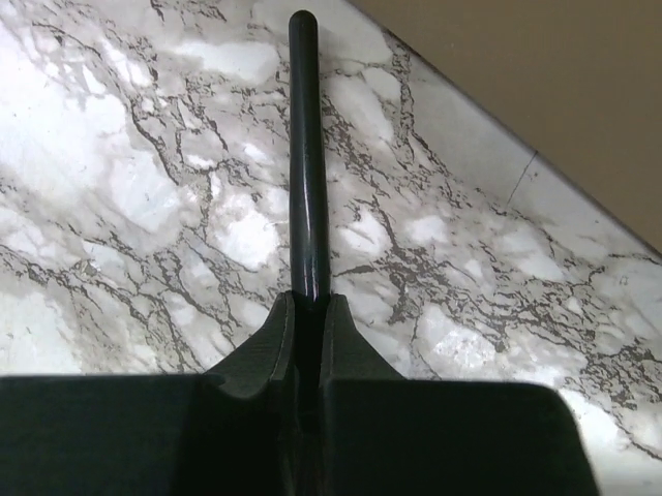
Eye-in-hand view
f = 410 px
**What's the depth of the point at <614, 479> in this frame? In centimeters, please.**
15.1 cm

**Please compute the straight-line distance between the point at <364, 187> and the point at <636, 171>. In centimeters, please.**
8.8 cm

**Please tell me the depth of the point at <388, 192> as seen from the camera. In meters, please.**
0.158 m

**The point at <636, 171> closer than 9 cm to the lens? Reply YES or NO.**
NO

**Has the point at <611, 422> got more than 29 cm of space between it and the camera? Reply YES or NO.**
NO

